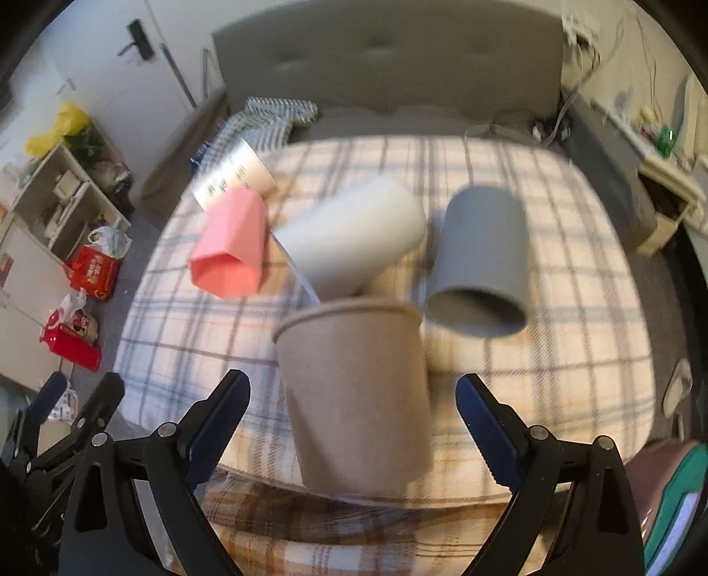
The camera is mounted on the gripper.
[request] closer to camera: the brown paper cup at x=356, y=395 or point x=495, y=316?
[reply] the brown paper cup at x=356, y=395
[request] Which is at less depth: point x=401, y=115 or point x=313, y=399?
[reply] point x=313, y=399
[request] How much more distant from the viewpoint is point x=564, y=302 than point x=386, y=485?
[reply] approximately 9.0 cm
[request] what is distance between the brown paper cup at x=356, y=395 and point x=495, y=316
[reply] approximately 13.3 cm
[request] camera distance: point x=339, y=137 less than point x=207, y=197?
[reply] no
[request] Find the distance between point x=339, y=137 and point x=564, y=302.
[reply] approximately 71.4 cm
